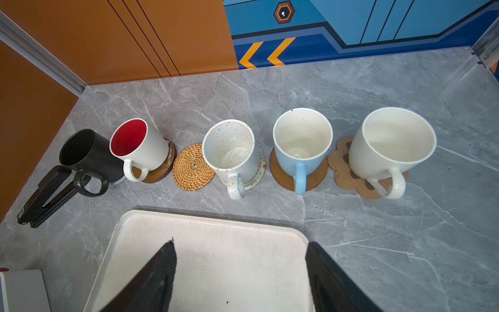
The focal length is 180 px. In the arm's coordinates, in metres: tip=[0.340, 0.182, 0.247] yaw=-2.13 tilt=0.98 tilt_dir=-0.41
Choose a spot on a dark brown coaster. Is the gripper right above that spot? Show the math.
Dark brown coaster: pixel (158, 173)
Where the gripper would land: (271, 251)
Offset right in the picture ≈ -0.242 m
Offset up in the picture ≈ 0.148 m
Picture right, in the arm's axes = (cos(yaw), sin(yaw)) = (cos(-2.13), sin(-2.13)) = (-0.531, -0.848)
Picture up, in the arm's axes = (-sin(yaw), cos(yaw)) = (0.848, -0.531)
Move = offset right × picture right + offset up × picture up = -0.242 × (-0.531, -0.848) + 0.148 × (0.848, -0.531) = (0.254, 0.127) m
Goal = tip + move = (0.340, 0.182) + (0.254, 0.127) = (0.594, 0.309) m
Length of the move = √(0.254² + 0.127²) = 0.284 m
Lined up (within 0.02 m)? 0.284 ≥ 0.02, so no
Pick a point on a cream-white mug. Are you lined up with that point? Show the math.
Cream-white mug: pixel (144, 153)
Where the gripper would land: (271, 251)
Offset right in the picture ≈ -0.233 m
Offset up in the picture ≈ 0.162 m
Picture right, in the arm's axes = (cos(yaw), sin(yaw)) = (cos(-2.13), sin(-2.13)) = (-0.531, -0.848)
Picture up, in the arm's axes = (-sin(yaw), cos(yaw)) = (0.848, -0.531)
Move = offset right × picture right + offset up × picture up = -0.233 × (-0.531, -0.848) + 0.162 × (0.848, -0.531) = (0.261, 0.112) m
Goal = tip + move = (0.340, 0.182) + (0.261, 0.112) = (0.601, 0.294) m
Length of the move = √(0.261² + 0.112²) = 0.284 m
Lined up (within 0.02 m)? 0.284 ≥ 0.02, so no
